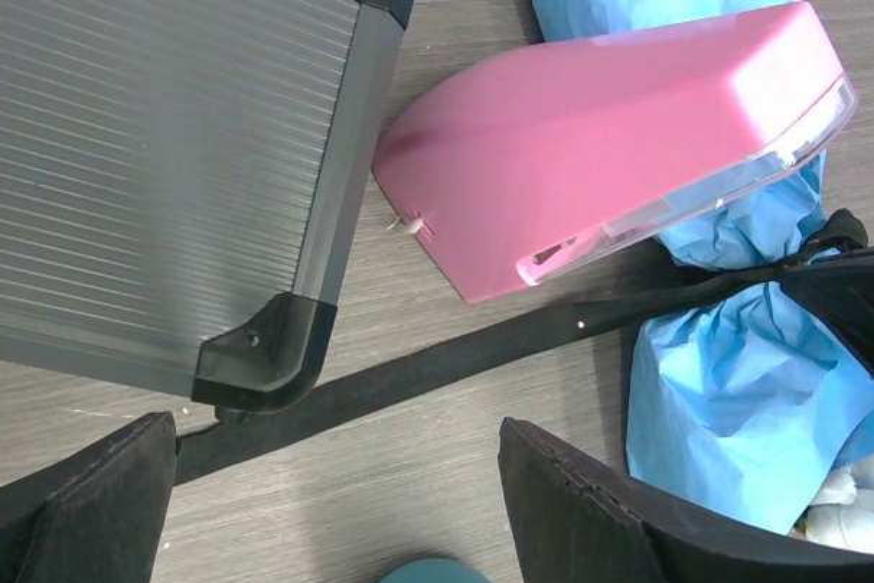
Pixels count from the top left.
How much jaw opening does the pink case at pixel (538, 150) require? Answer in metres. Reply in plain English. The pink case at pixel (538, 150) measures 0.079 m across.
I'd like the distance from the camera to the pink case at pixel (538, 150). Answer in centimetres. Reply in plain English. Seen from the camera, the pink case at pixel (538, 150) lies at a depth of 24.0 cm.
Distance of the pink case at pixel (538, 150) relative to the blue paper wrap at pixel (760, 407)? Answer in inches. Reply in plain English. Between the blue paper wrap at pixel (760, 407) and the pink case at pixel (538, 150), the distance is 8.1 in.
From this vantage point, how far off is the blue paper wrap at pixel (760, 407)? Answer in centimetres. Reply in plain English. From where the picture was taken, the blue paper wrap at pixel (760, 407) is about 33.2 cm away.
